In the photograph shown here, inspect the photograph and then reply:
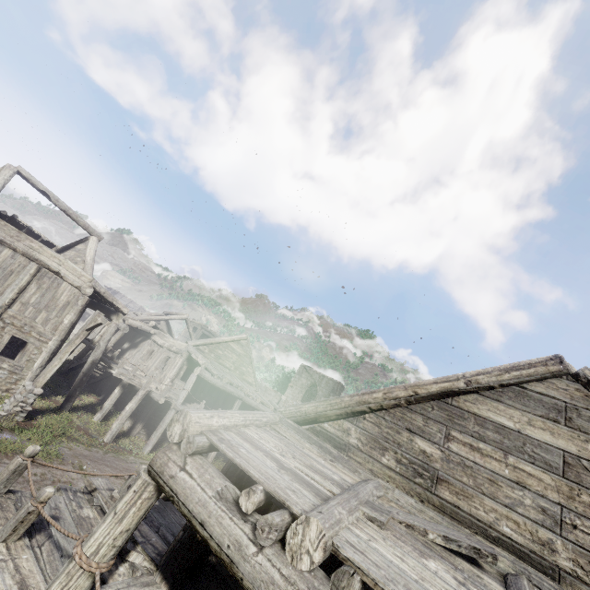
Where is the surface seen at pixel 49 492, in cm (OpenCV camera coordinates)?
(-353, 284, 424)

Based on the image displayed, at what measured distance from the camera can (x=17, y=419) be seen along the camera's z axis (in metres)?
11.2

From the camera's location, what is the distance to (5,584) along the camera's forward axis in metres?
3.46

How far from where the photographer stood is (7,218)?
55.6ft

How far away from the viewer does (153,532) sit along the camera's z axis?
5781 mm

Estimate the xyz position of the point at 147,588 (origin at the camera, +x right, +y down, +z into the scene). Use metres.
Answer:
(-2.28, 4.53, 4.55)

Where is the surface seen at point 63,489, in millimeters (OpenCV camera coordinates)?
(-4670, 3908, 5941)

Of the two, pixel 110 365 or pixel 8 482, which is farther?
pixel 110 365

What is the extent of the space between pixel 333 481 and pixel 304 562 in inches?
57.6

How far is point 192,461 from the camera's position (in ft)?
12.7

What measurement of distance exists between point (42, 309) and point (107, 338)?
314 cm

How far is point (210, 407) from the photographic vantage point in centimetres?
2148

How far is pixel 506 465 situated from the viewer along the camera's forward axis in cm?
442

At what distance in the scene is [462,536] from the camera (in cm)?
375

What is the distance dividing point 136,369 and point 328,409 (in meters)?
15.1

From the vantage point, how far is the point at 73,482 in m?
9.40

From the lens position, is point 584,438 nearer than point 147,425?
Yes

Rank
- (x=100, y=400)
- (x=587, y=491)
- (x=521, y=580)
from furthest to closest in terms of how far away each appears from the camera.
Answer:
1. (x=100, y=400)
2. (x=587, y=491)
3. (x=521, y=580)

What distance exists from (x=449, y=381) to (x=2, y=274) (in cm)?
1617

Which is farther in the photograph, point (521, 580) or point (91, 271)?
point (91, 271)

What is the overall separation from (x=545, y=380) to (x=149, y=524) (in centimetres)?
799

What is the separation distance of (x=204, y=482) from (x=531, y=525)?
4.41 meters

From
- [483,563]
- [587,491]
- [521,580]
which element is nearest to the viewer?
[521,580]
